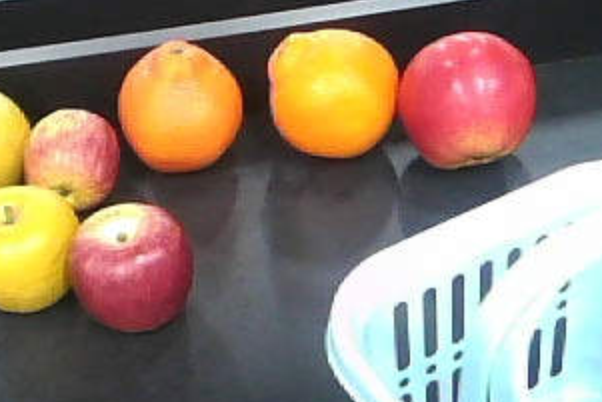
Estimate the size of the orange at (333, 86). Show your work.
Physical size ≈ 8.8 cm
Edges: (333, 29), (333, 157)
Size in pixels = 157 - 29 = 128 px
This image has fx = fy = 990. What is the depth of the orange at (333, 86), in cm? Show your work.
Depth = focal length × physical size / size in pixels = 990 × 8.8 / 128 = 68.1 cm
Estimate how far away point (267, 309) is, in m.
0.63
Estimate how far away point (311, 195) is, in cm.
70.8
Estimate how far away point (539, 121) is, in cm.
74.7
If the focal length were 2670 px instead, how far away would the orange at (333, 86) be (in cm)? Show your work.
Depth = focal length × physical size / size in pixels = 2670 × 8.8 / 128 = 183.6 cm
